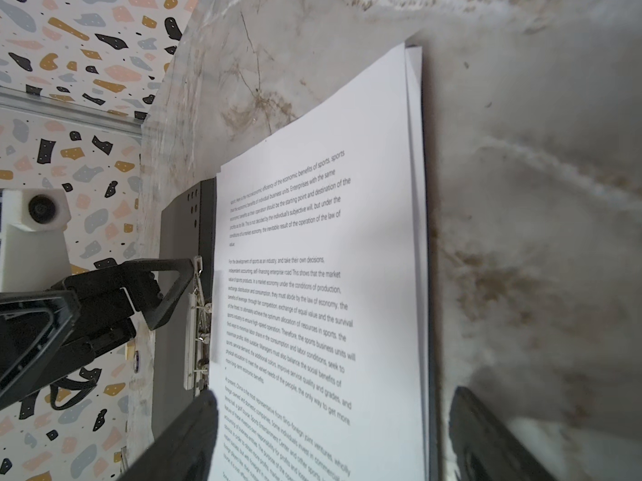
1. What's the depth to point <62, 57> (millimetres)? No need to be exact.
Estimated at 553 mm.
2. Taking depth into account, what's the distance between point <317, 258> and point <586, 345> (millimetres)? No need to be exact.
I get 107 mm.
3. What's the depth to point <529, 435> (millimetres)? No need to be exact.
Maybe 79 mm.
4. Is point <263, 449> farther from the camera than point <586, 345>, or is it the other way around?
It would be point <263, 449>.
